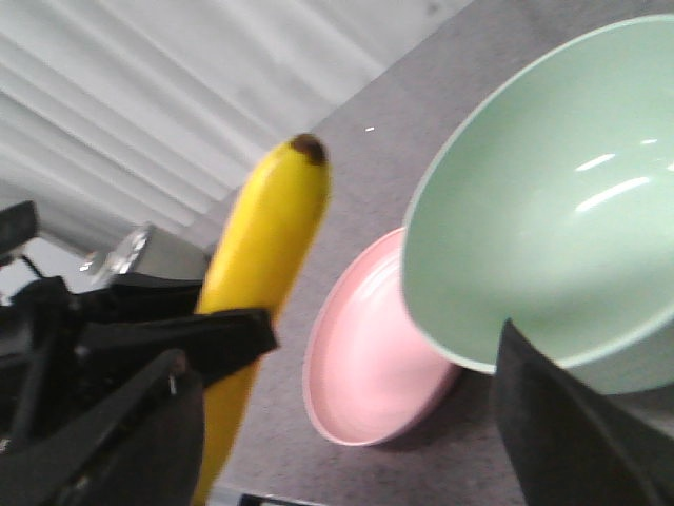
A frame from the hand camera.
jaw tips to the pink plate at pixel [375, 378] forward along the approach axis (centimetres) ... 27.0
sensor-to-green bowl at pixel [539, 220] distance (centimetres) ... 34.6
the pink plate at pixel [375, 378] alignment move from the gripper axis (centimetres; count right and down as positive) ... [3.0, 19.0]
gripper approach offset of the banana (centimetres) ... 10.9
